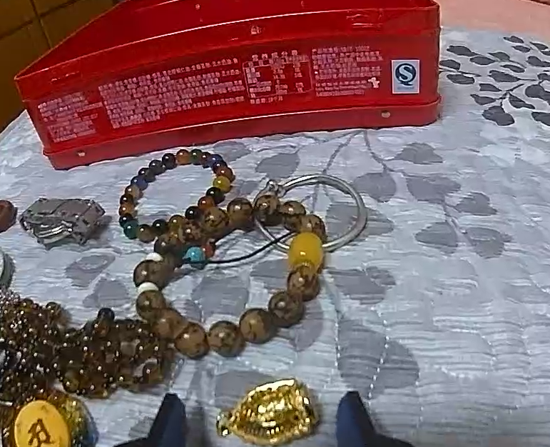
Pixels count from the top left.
Query: Which of the gold pendant seen at (x=270, y=422) or point (x=411, y=83) is the shorter distance from the camera?
Result: The gold pendant seen at (x=270, y=422)
Query: Checking: how far is point (x=421, y=312) from my camera right now (cm)? A rough figure will do. Say it as you would aloud.
Result: Fourteen centimetres
Query: What's the distance from my viewpoint to point (x=473, y=77) (cm)? A rough figure will do. Say it as you would aloud.
Result: Twenty-eight centimetres
Query: Tell me how far into the scene point (x=148, y=83) sits, measured from the camera. (in cm) A rough figure will do. Say it as you would aloud.
Result: Twenty-two centimetres
Query: How far does point (x=467, y=239) sit from the gold pendant seen at (x=270, y=422) (cm)? A rough figure will do. Say it as you would aloud.
Result: Ten centimetres
Query: Seen from the camera, which is farther off, point (x=412, y=73) or point (x=405, y=208)?
Result: Point (x=412, y=73)
Query: Please tell me the depth of point (x=467, y=239) as seen from the camera. (in cm) A rough figure will do. Say it as you would aloud.
Result: Sixteen centimetres
